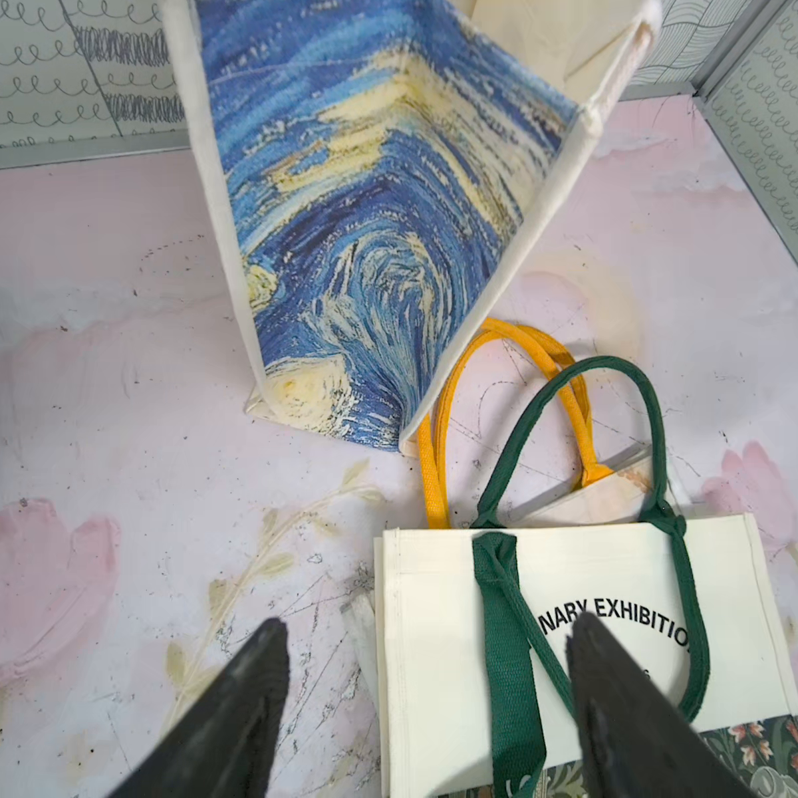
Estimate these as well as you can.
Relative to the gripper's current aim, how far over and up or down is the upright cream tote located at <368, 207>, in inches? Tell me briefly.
You'd go 1.2 inches to the left and 2.5 inches up.

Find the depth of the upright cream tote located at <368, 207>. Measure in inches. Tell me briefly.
8.4 inches or so.

